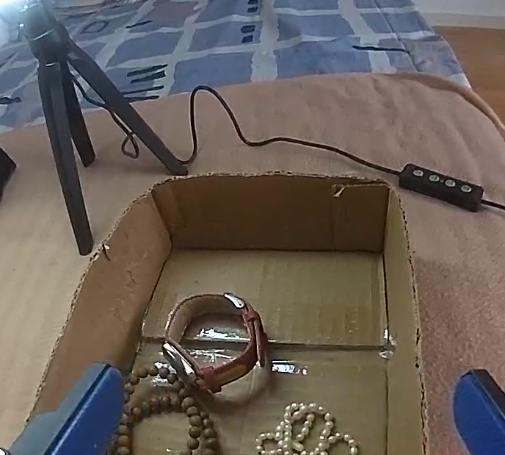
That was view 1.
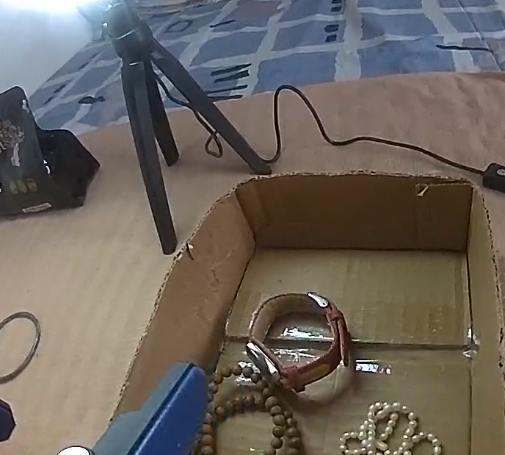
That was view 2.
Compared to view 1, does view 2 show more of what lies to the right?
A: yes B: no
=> B
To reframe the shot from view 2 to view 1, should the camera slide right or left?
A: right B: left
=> A
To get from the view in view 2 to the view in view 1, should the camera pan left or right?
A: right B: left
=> A
